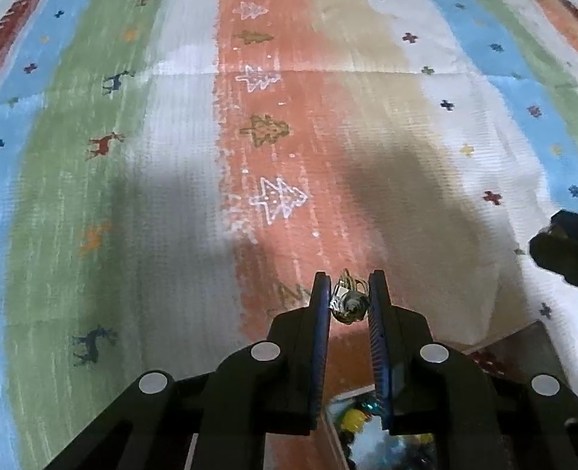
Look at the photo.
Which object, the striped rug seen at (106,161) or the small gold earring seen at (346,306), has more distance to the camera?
The striped rug

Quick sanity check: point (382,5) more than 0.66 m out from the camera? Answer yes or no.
No

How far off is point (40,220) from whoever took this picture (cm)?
~24.1 cm

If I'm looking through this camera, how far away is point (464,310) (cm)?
~24.5 cm

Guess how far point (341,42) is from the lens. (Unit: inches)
~14.4 in

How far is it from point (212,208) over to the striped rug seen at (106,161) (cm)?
~10.3 cm

